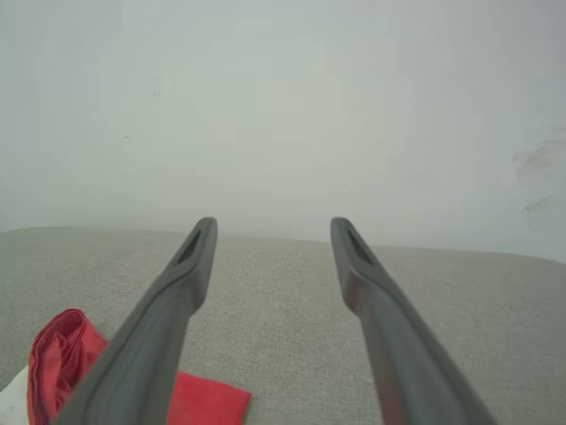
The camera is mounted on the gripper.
Range to the spot at pixel <390, 140>? -> Somewhere near 55.4 centimetres.
Tell me which of the spot at pixel <223, 41> and the spot at pixel <378, 291> is more distant from the lens. -> The spot at pixel <223, 41>, it's more distant.
Tell me how far it is between the spot at pixel <517, 177> and the spot at pixel <348, 63>. -> I get 37.2 centimetres.
Pick the nearer of the spot at pixel <517, 177> and the spot at pixel <172, 144>. -> Closer: the spot at pixel <517, 177>
distance camera the spot at pixel <262, 61> -> I'd say 54.3 centimetres.
Guess how far the spot at pixel <348, 63> is from the lens. -> It's about 51.6 centimetres away.
